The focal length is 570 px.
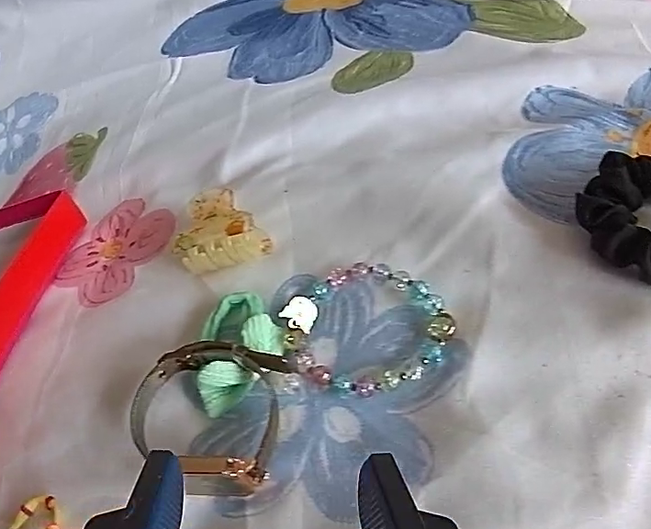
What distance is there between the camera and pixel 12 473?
21.1 cm

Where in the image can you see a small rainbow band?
[33,525]

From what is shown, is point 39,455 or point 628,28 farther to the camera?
point 628,28

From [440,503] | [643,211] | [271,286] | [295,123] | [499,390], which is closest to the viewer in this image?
[440,503]

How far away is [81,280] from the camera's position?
29.8cm

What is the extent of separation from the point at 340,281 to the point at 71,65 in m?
0.412

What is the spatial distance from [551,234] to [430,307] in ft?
0.199

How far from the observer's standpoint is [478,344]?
202 mm

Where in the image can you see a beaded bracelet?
(375, 333)

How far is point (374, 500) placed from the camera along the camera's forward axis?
0.343 feet

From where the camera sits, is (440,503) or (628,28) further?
(628,28)

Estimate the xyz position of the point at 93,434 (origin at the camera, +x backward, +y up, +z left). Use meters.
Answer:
(-0.216, -0.071, 0.098)

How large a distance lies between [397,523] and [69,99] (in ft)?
1.569

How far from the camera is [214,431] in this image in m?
0.206

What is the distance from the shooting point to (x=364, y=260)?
245mm

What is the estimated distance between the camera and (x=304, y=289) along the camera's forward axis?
0.244 m

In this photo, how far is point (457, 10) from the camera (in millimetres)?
384

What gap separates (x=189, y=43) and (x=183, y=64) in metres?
0.035

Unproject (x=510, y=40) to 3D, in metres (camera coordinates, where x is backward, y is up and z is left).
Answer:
(-0.348, 0.152, -0.126)

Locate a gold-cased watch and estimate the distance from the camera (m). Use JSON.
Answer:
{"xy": [200, 415], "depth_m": 0.212}
